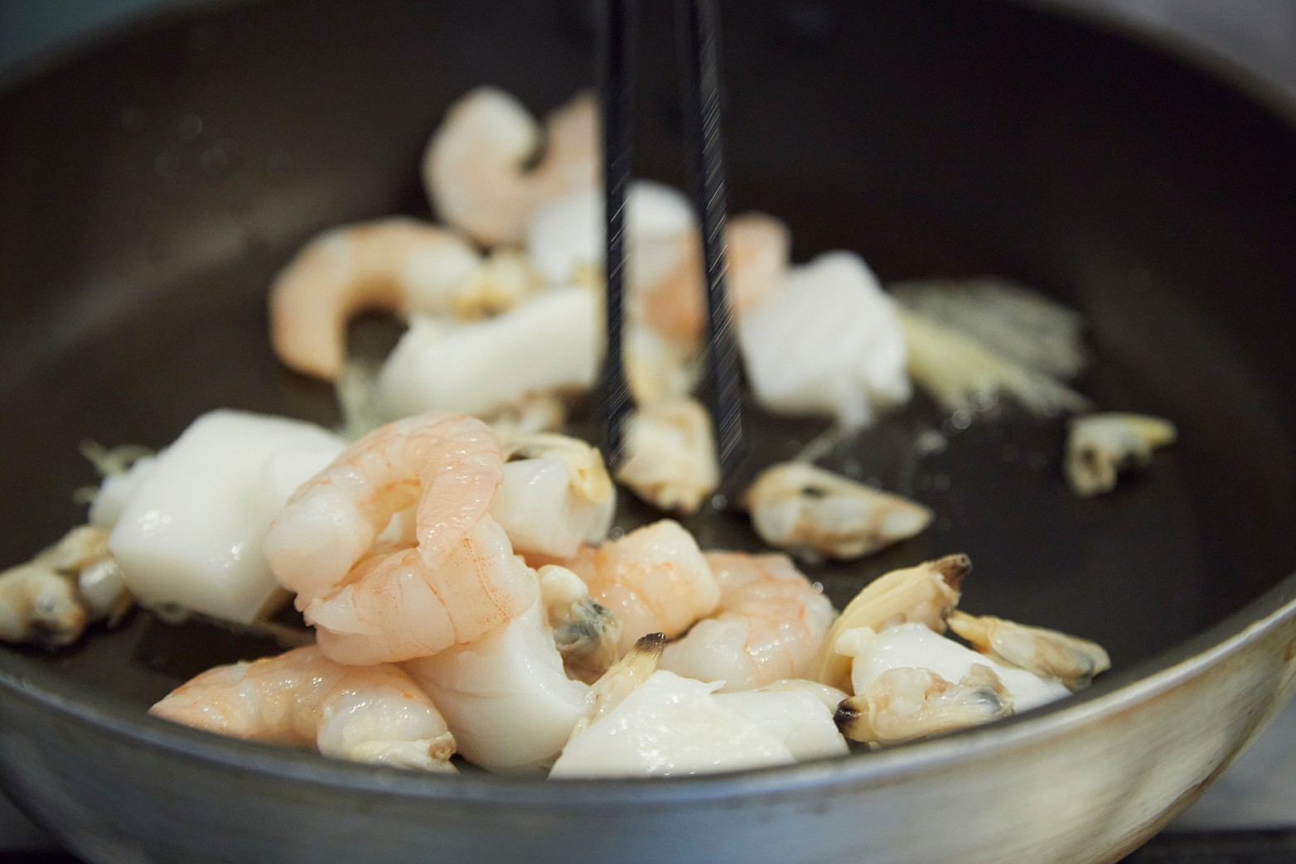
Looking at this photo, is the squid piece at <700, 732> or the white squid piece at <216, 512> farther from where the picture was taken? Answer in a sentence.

Of the squid piece at <700, 732> and the white squid piece at <216, 512>, the more remote from the camera is the white squid piece.

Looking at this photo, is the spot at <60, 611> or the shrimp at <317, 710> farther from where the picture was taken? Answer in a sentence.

Of the spot at <60, 611> and the shrimp at <317, 710>, the more remote from the camera is the spot at <60, 611>.

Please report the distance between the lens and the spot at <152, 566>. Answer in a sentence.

In this image, the depth of the spot at <152, 566> is roughly 12.6 inches.

